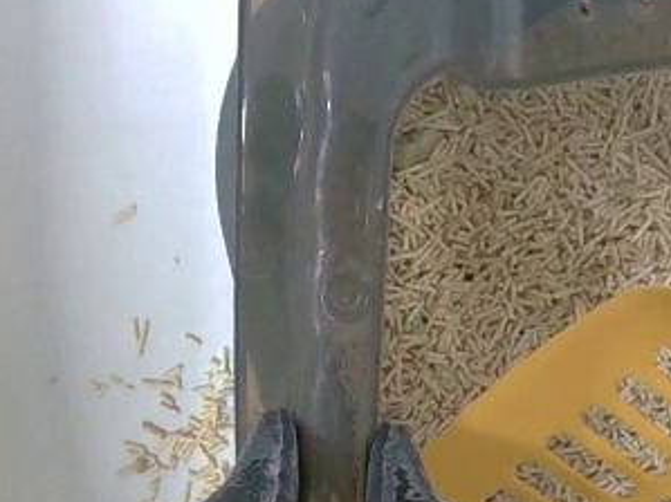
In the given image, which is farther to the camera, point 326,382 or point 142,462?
point 142,462

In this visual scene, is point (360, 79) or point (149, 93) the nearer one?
point (360, 79)

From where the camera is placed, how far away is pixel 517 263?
0.786 feet

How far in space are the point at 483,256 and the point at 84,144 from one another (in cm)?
11.6

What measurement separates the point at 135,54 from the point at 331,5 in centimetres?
13.2

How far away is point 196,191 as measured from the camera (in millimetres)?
253

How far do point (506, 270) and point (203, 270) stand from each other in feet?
0.28

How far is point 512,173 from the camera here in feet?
0.77

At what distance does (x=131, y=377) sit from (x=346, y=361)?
0.14 metres

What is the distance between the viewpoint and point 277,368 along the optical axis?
14.0cm

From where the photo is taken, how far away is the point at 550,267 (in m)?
0.24

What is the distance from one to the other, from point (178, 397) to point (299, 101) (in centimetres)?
14.1

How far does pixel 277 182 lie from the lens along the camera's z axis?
138 millimetres

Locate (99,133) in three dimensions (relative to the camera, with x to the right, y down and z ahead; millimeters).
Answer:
(-66, -32, 254)

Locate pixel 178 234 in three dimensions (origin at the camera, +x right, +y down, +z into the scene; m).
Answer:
(-0.044, -0.004, 0.253)

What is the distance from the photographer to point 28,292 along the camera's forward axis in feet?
0.84

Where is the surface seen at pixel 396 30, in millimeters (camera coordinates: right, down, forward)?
(9, -33, 136)

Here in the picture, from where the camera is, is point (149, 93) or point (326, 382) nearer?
point (326, 382)

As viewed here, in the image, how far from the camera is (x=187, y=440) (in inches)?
9.99

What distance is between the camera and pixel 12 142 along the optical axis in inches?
10.01

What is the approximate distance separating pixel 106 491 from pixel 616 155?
0.17 m
